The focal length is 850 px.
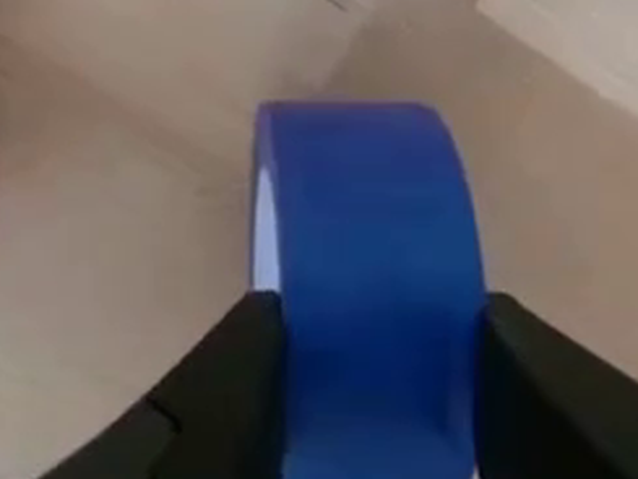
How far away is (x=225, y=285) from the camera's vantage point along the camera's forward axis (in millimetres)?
158

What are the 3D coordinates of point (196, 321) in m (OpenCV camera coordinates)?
(-0.023, 0.015, 0.159)

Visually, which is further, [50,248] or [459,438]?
[50,248]

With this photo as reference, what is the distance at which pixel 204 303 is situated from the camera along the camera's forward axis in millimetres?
158

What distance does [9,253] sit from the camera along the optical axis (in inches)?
5.92

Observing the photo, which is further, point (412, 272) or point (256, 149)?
point (256, 149)

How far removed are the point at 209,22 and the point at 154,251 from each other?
4.2cm

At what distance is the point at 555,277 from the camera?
16.9 centimetres

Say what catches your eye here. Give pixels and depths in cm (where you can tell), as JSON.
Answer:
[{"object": "blue roll", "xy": [371, 246], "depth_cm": 9.8}, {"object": "coloured band", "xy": [360, 415]}]

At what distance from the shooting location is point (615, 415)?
7.4cm

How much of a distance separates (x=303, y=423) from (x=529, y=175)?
0.274 feet

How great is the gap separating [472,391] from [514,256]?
7.1 centimetres

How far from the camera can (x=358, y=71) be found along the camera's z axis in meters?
0.150

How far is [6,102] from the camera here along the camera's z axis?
14.2 cm

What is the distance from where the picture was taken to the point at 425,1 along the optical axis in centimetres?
14.8

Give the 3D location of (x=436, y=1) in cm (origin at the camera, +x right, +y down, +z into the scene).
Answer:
(2.1, -4.2, 14.8)

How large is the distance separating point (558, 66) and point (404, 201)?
0.225 feet

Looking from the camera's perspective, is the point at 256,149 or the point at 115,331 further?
the point at 115,331
